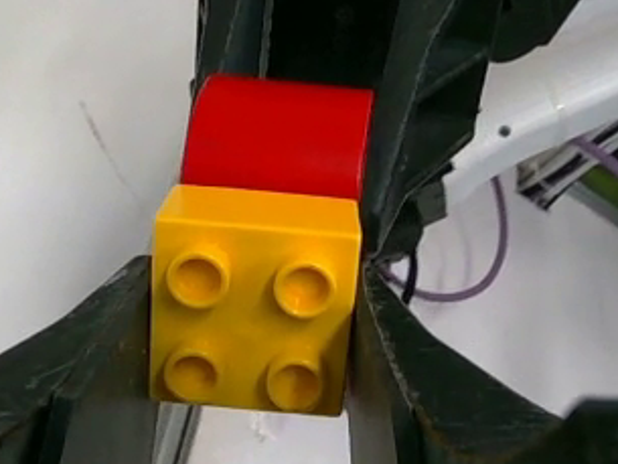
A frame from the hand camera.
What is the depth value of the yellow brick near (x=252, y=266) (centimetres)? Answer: Maybe 12.1 centimetres.
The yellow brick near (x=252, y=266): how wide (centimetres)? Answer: roughly 3.0 centimetres
